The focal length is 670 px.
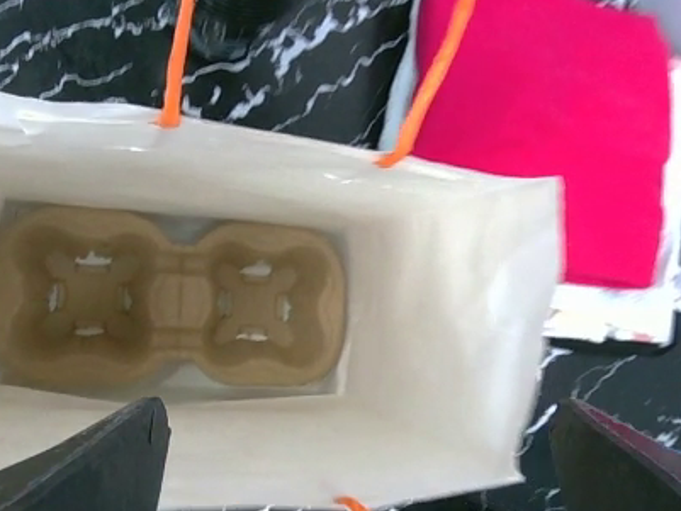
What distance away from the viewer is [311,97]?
0.504 metres

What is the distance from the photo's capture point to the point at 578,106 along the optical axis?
507 mm

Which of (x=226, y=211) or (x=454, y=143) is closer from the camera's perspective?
(x=226, y=211)

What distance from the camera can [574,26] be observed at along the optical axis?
515mm

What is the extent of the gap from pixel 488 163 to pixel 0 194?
0.312 meters

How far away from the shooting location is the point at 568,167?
1.640 feet

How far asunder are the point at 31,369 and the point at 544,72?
402 millimetres

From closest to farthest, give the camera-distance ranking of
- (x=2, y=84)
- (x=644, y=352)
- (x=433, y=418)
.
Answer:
(x=433, y=418) → (x=2, y=84) → (x=644, y=352)

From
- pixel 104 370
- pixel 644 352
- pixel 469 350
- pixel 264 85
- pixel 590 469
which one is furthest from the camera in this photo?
pixel 644 352

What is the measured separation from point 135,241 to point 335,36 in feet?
0.719

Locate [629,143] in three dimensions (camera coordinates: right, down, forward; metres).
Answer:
(0.226, -0.087, 0.521)

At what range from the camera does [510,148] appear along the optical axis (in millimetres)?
484

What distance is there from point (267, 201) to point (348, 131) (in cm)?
17.2

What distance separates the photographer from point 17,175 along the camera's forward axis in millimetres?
312

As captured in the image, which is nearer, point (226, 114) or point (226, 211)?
point (226, 211)

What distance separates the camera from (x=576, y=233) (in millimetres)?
499

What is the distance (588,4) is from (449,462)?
0.415 metres

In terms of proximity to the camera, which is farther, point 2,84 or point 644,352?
point 644,352

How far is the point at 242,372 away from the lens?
16.80 inches

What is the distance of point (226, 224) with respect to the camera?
0.438 metres

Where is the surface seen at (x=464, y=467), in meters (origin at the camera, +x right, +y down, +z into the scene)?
(0.047, 0.081, 0.246)

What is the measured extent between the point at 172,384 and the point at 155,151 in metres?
0.238

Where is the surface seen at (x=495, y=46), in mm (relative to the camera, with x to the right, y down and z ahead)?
(110, -148, 484)
